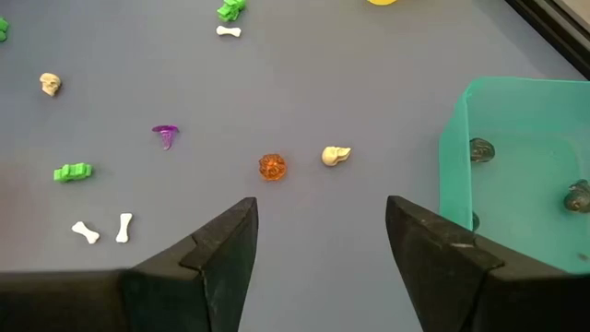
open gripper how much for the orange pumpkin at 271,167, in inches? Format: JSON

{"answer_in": 0.9}

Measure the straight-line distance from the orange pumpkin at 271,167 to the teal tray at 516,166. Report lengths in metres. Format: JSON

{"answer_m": 0.204}

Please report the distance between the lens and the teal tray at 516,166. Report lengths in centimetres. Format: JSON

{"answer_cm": 24.6}

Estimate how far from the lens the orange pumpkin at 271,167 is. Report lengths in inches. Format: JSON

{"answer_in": 10.1}

